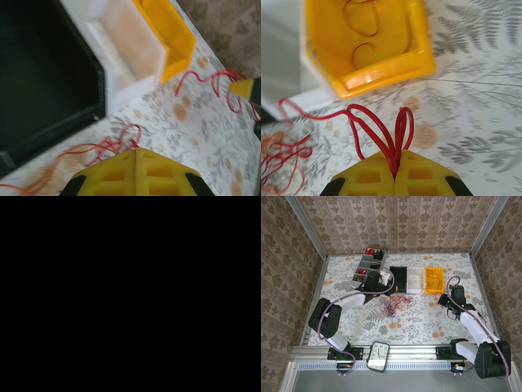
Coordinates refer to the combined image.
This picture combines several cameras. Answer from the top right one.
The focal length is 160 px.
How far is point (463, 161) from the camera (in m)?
0.160
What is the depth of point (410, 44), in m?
0.204
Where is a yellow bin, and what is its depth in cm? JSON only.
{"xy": [383, 75], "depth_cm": 17.4}
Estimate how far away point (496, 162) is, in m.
0.149
